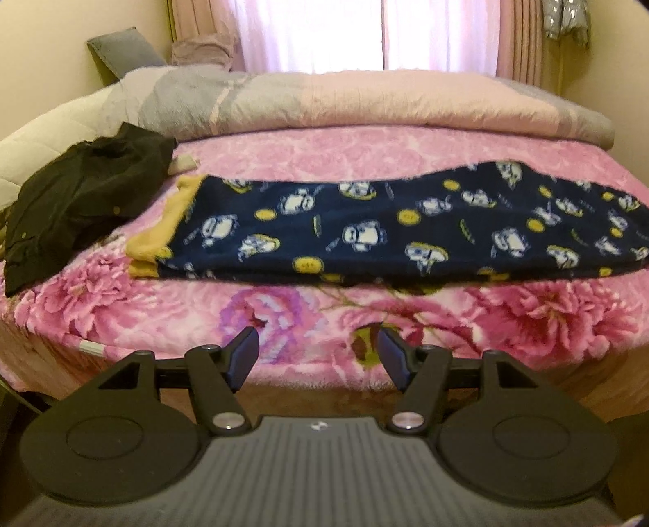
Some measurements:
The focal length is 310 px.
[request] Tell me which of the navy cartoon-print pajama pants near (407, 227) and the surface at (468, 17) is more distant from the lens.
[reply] The surface at (468, 17)
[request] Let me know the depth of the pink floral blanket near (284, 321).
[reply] 30.7 cm
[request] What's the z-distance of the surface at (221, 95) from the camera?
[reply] 85.5 cm
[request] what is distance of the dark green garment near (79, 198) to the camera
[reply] 41.0 cm
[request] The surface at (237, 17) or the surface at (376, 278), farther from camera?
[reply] The surface at (237, 17)
